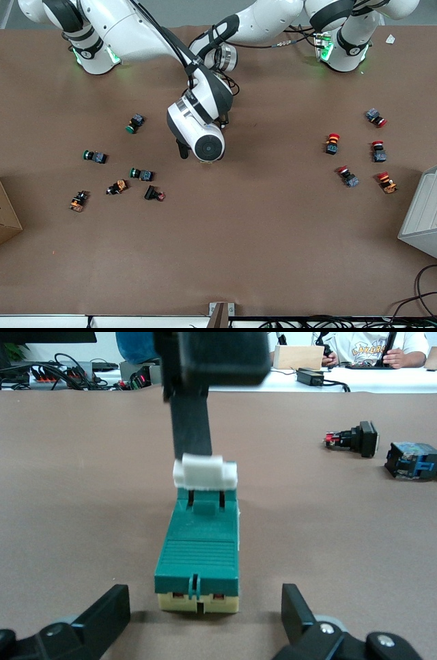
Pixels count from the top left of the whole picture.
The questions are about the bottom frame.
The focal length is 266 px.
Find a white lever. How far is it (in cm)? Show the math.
Location: (204, 471)
Endpoints: (172, 471), (237, 474)
Span in the image = sqrt((237 - 172)^2 + (474 - 471)^2) = 65 px
True span ≈ 4.2 cm
Depth = focal length * true span / span in the image = 266 * 4.2 / 65 = 17.2 cm
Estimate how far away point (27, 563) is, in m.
0.176
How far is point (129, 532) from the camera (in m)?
0.206
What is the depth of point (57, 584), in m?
0.162
